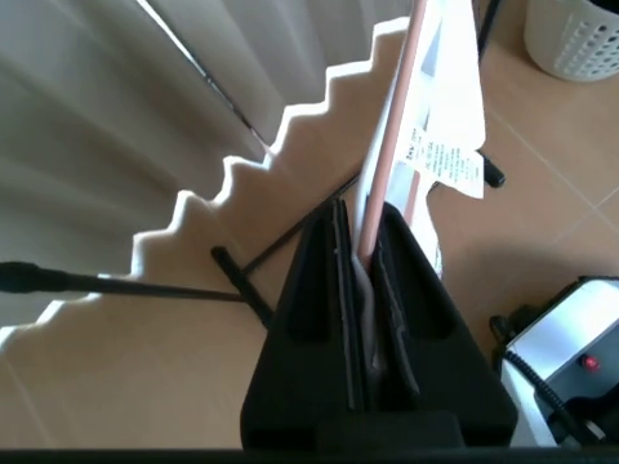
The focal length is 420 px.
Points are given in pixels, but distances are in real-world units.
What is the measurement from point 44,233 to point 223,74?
0.52m

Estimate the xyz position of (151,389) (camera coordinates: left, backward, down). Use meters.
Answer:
(0.452, -1.206, 0.453)

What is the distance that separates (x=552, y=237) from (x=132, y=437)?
4.218ft

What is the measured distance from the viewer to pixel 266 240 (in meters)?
1.25

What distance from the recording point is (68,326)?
1.31 metres

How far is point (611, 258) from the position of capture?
1.04 meters

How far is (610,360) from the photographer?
2.861 ft

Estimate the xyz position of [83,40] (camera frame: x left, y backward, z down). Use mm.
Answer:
(343, -640, -291)

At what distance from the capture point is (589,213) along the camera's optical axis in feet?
3.53

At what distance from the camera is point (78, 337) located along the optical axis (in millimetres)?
1297

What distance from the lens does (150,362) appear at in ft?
4.02

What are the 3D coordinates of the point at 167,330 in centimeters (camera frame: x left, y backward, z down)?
(41.6, -123.2, 28.8)

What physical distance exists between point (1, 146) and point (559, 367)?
3.674 ft

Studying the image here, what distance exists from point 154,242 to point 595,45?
128.6cm

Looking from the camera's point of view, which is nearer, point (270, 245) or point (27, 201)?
point (27, 201)

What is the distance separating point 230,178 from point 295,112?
286mm

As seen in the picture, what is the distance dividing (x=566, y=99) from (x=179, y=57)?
103.4 centimetres

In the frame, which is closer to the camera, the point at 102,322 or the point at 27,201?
the point at 27,201

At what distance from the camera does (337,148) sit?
125.3 cm

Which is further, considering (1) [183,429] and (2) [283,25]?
(1) [183,429]

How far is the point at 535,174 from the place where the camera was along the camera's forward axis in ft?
3.71
